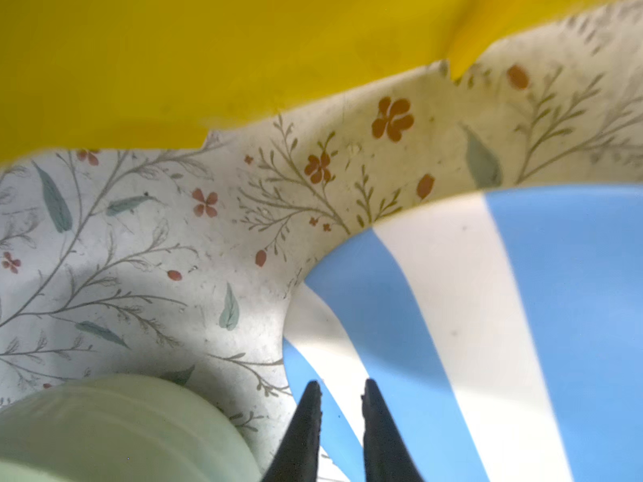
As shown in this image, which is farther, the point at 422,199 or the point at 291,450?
the point at 422,199

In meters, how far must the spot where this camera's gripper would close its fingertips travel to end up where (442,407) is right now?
0.06

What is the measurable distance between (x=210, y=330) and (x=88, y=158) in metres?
0.10

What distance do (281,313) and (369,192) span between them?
2.85 inches

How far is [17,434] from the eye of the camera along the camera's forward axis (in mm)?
104

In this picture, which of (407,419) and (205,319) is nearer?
(407,419)

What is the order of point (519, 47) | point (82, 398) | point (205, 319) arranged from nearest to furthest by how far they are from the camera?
point (519, 47)
point (82, 398)
point (205, 319)

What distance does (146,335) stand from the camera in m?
0.16

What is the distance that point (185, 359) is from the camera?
16.1 cm

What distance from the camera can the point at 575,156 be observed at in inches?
3.90

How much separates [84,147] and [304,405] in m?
0.15

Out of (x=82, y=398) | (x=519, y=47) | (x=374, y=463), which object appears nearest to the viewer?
(x=374, y=463)

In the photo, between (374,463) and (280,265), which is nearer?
(374,463)

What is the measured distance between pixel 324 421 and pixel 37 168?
0.19 m

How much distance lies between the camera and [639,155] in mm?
95

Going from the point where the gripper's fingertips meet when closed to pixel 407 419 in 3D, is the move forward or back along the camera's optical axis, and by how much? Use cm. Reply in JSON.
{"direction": "forward", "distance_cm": 3.2}

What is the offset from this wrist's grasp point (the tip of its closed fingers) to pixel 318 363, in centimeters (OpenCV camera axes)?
(-0.6, 0.5, 3.8)

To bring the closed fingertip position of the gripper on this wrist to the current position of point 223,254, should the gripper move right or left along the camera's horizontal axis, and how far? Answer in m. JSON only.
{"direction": "left", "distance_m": 0.054}

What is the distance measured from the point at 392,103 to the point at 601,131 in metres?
0.08

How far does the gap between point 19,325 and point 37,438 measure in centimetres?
11.4

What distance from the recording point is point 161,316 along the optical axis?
15.6 centimetres

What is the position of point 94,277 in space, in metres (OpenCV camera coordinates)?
(-0.124, 0.019, 0.158)

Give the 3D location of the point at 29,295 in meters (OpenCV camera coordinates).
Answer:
(-0.170, 0.030, 0.170)

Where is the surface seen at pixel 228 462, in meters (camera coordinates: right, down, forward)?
(-0.042, 0.094, 0.126)

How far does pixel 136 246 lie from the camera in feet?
0.48

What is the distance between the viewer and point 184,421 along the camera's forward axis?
0.411ft

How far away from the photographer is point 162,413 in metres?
0.12
